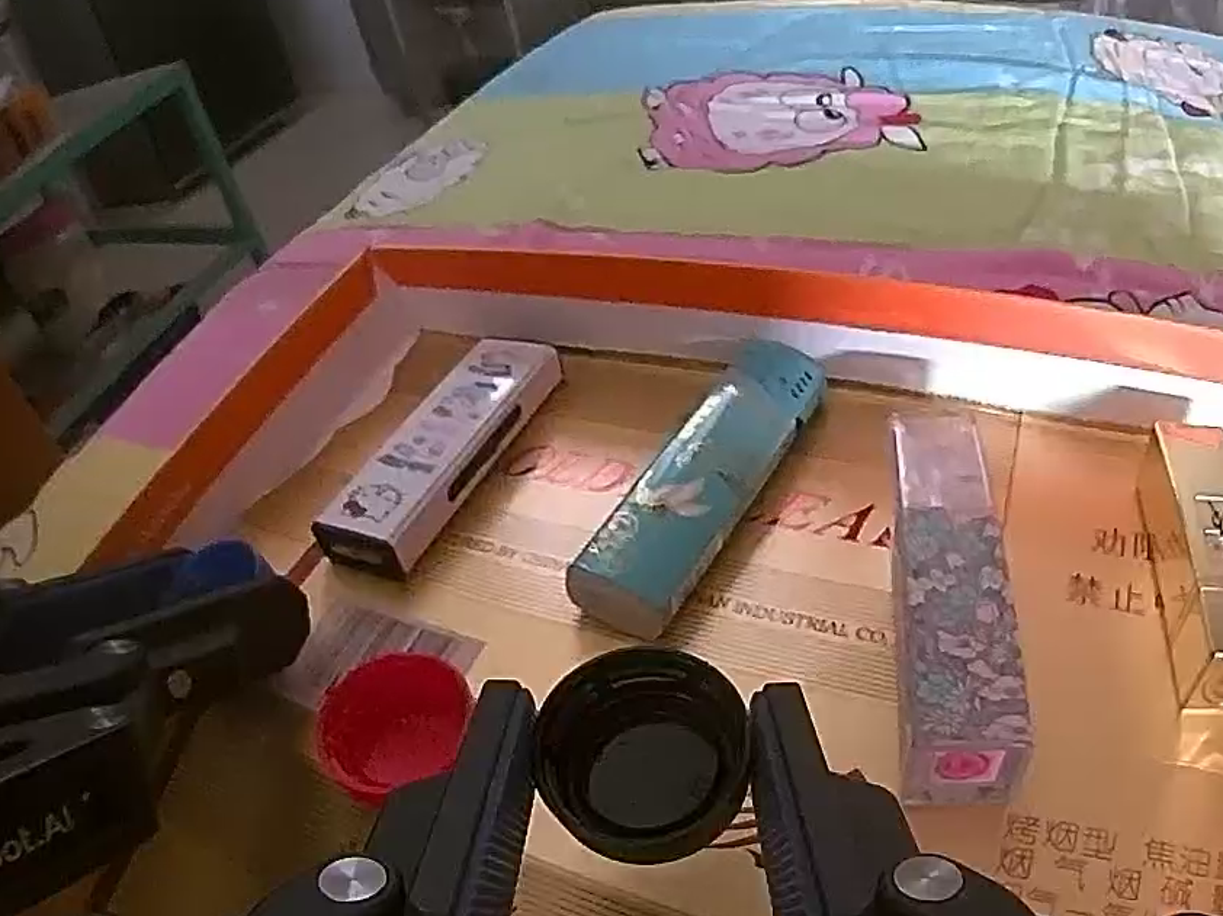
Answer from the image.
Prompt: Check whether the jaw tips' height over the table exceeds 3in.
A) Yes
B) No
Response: B

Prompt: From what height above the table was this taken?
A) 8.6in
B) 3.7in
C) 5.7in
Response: C

